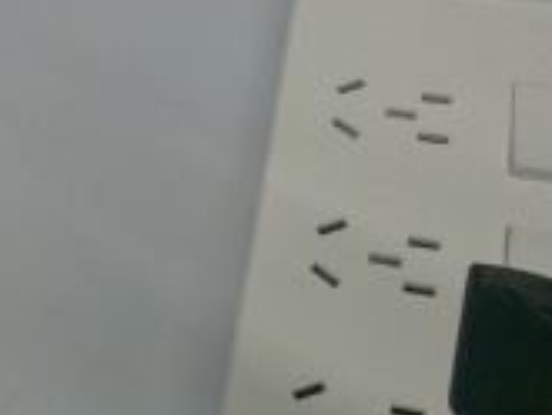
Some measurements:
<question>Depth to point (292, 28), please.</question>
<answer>About 0.226 metres from the camera.</answer>
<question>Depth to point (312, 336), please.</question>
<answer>About 0.185 metres from the camera.</answer>
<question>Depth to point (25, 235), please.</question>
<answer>About 0.217 metres from the camera.</answer>
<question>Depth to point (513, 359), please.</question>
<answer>About 0.093 metres from the camera.</answer>
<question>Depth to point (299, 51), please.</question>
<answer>About 0.222 metres from the camera.</answer>
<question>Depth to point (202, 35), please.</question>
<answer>About 0.252 metres from the camera.</answer>
